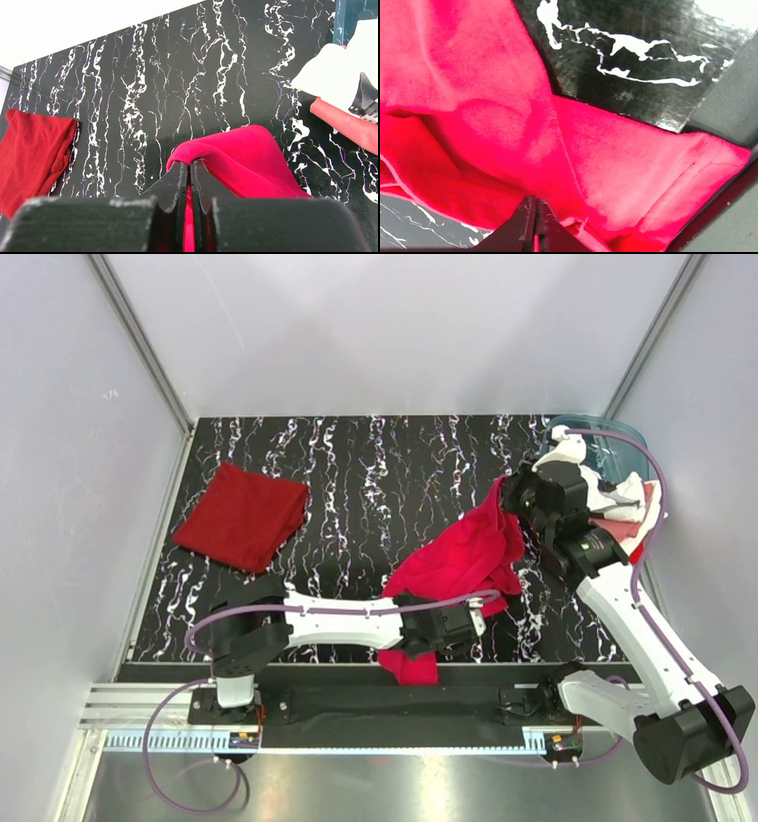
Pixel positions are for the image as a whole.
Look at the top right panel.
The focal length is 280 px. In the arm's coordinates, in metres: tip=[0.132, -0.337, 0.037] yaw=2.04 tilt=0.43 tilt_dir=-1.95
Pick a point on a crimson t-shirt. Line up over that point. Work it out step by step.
Crimson t-shirt: pixel (489, 121)
Going straight down, the gripper lands at: (546, 183)
Error right in the picture ≈ -0.031 m
Error up in the picture ≈ 0.037 m
Picture right, in the arm's axes = (cos(yaw), sin(yaw)) = (cos(2.04), sin(2.04)) = (-0.452, 0.892)
Picture up, in the arm's axes = (-sin(yaw), cos(yaw)) = (-0.892, -0.452)
Move = error right × picture right + error up × picture up = -0.031 × (-0.452, 0.892) + 0.037 × (-0.892, -0.452) = (-0.019, -0.044) m
Goal = tip + move = (0.132, -0.337) + (-0.019, -0.044) = (0.113, -0.381) m
Distance to move = √((-0.019)² + (-0.044)²) = 0.048 m
Lined up already (within 0.02 m)? 0.048 ≥ 0.02, so no
